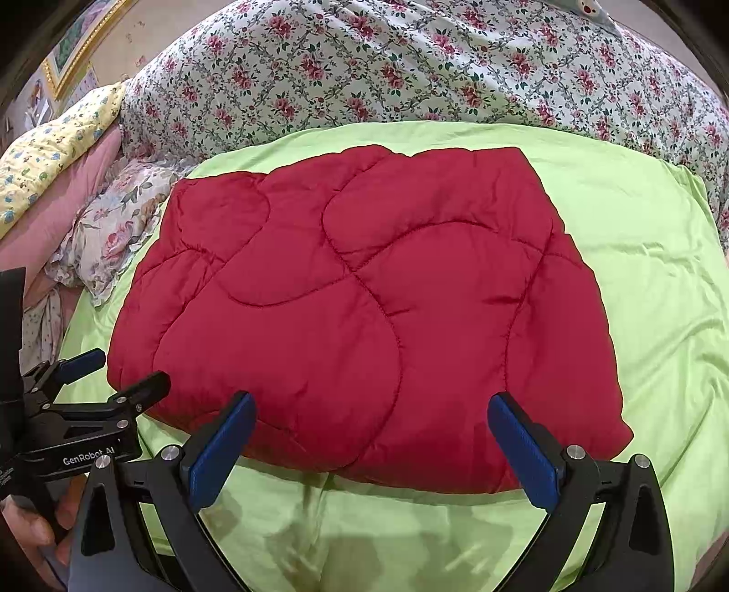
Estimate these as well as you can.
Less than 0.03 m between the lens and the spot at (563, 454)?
no
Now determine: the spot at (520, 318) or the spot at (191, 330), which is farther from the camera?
spot at (191, 330)
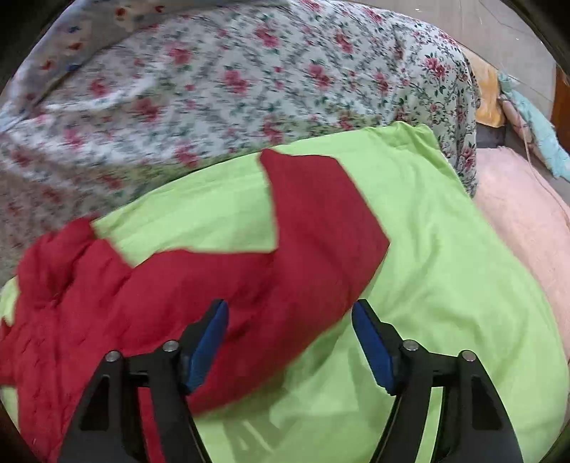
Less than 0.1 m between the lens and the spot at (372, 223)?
no
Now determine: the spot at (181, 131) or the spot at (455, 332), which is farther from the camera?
spot at (181, 131)
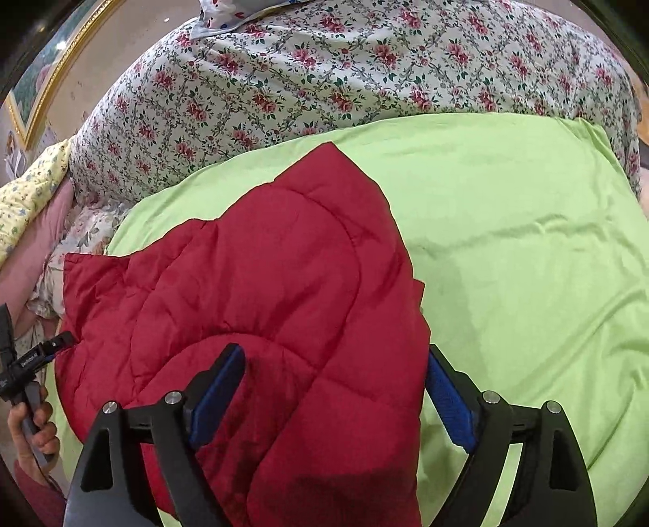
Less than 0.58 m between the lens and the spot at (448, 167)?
yes
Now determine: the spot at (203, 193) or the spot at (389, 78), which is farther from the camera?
spot at (203, 193)
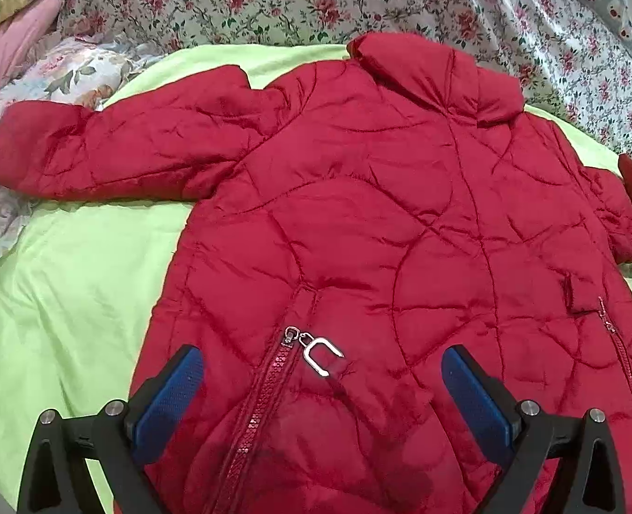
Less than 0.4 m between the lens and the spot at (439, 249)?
yes
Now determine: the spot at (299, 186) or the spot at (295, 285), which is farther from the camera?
spot at (299, 186)
